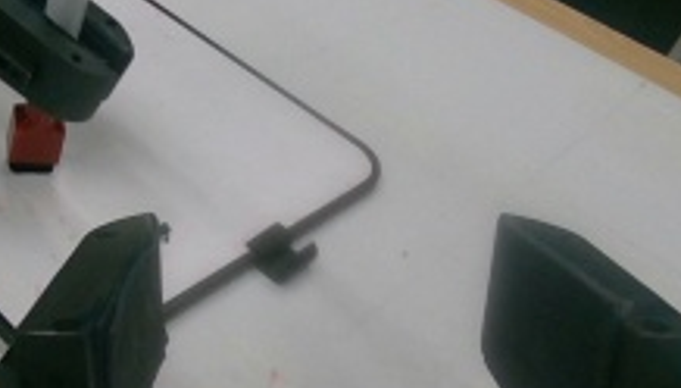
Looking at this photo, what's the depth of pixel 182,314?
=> 20.2cm
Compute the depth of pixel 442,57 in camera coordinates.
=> 37.3cm
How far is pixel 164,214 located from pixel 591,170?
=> 20.2cm
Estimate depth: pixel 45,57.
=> 17.7cm
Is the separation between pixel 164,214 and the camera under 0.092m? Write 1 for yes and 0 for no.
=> 0
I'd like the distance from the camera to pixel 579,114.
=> 36.3cm
